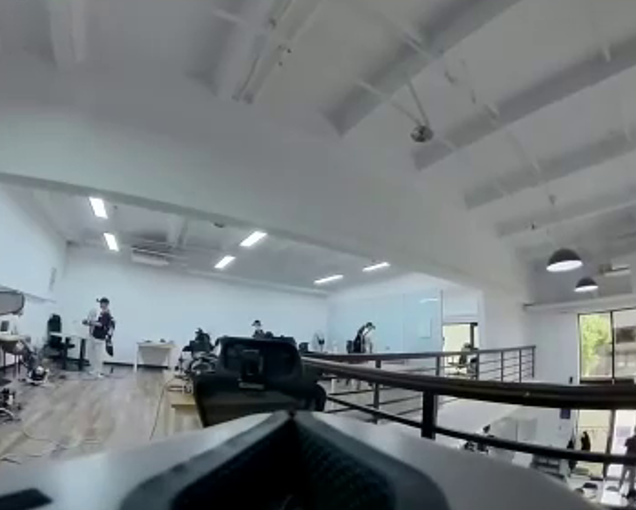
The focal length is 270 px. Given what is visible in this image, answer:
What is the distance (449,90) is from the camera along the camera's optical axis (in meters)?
2.654

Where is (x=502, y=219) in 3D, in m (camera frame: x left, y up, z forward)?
(-3.740, 0.756, 5.073)

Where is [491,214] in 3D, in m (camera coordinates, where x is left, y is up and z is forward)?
(-3.352, 0.821, 4.892)

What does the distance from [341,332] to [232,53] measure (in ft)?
17.872

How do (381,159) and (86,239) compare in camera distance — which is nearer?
(381,159)

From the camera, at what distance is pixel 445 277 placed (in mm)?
4295

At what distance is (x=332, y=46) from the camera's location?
2.166 m

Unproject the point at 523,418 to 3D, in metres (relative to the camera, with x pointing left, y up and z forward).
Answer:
(-5.070, -3.836, 5.191)

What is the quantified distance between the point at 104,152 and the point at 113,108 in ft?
1.512

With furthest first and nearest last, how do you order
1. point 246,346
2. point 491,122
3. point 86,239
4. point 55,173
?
point 86,239 → point 491,122 → point 55,173 → point 246,346

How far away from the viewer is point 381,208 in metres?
3.447

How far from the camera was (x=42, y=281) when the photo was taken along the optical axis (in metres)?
4.100

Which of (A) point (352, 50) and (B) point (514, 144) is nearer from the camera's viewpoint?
(A) point (352, 50)

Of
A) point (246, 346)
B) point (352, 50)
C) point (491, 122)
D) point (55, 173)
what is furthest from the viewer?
point (491, 122)

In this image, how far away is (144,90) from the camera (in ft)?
6.707

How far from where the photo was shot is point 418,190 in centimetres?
403.4

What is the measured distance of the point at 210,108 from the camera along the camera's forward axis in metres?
2.366

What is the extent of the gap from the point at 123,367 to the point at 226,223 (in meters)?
5.171

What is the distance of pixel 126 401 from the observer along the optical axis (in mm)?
3140

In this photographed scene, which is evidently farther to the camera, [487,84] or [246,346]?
[487,84]

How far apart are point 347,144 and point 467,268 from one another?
2944 millimetres

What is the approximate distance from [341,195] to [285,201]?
0.759 metres

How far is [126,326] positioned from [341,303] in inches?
194.58
